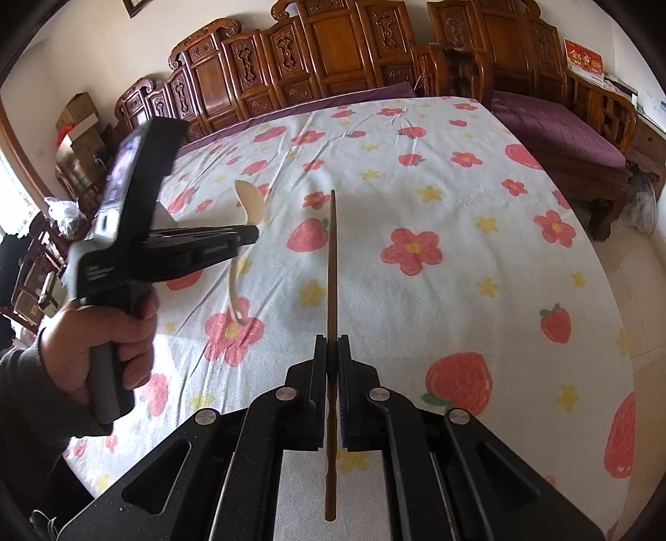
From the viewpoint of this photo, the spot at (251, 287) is 247 mm away.
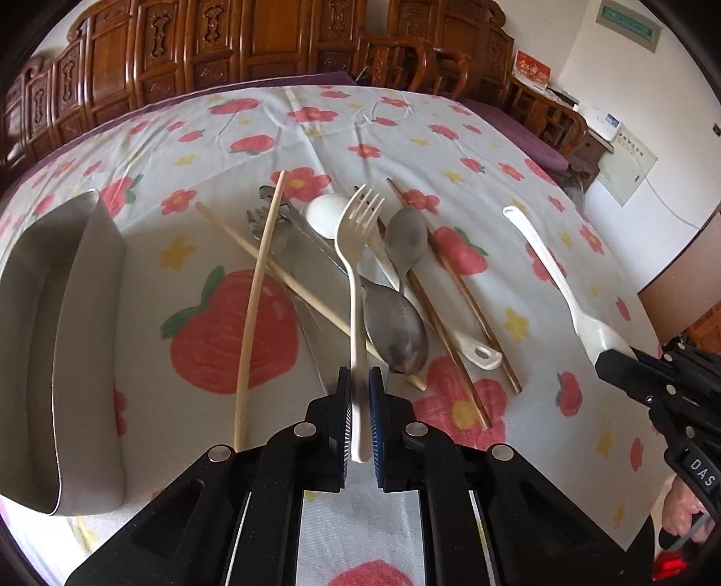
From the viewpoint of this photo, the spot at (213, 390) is 126 mm away.
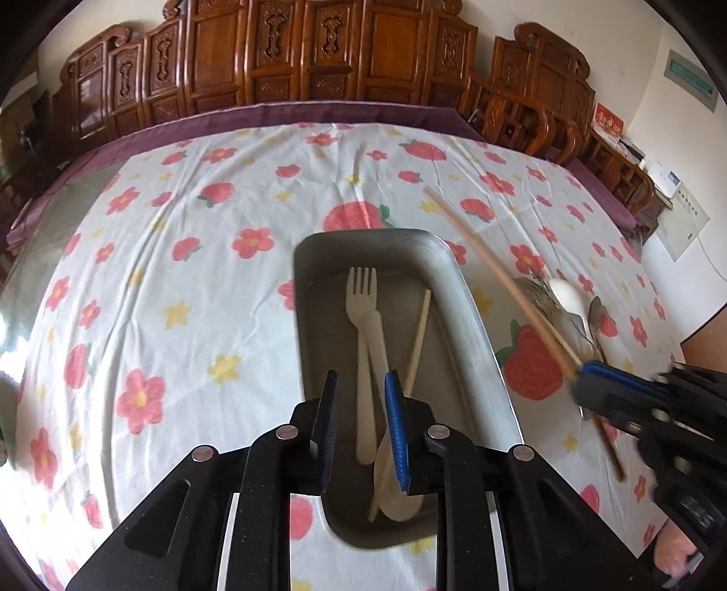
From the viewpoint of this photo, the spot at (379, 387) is 195 mm away.
